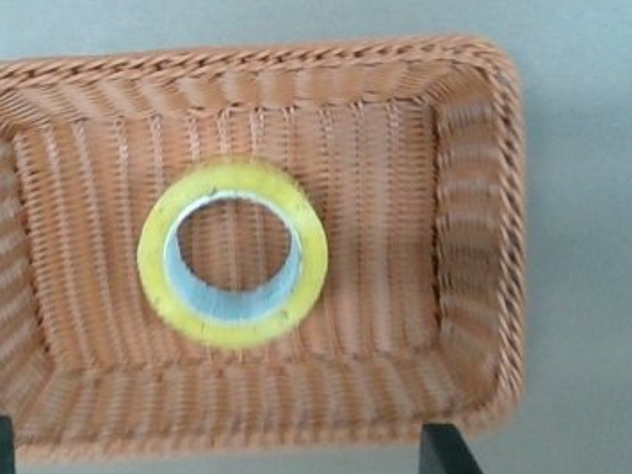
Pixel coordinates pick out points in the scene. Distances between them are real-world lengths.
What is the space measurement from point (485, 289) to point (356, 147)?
0.399 ft

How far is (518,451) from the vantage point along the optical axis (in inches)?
20.54

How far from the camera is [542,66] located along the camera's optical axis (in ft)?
1.496

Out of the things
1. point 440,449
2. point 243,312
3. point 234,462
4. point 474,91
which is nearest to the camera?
point 440,449

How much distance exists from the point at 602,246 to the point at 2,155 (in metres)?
0.406

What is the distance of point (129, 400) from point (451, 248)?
23.6 centimetres

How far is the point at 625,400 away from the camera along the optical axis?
0.519m

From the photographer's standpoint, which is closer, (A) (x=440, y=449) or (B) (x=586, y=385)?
(A) (x=440, y=449)

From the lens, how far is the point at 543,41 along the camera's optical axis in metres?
0.452

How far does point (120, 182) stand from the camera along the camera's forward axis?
447 millimetres

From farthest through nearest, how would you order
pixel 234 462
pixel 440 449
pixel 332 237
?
pixel 234 462, pixel 332 237, pixel 440 449

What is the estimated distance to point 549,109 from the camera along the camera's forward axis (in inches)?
18.24

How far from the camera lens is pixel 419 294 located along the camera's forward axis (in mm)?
484

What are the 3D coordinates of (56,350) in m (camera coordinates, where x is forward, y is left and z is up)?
(0.471, 0.181, -0.079)

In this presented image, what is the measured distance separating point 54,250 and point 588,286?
368 mm

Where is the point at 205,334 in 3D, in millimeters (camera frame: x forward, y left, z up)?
(430, 69, -60)

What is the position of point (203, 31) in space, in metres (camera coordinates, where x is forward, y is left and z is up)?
(0.430, 0.072, 0.131)

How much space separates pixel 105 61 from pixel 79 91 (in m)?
0.033

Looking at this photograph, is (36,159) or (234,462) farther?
(234,462)

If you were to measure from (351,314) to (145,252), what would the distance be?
6.03 inches

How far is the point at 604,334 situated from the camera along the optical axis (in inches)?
19.90

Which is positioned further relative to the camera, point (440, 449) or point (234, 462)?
point (234, 462)

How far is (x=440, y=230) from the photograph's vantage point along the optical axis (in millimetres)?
470
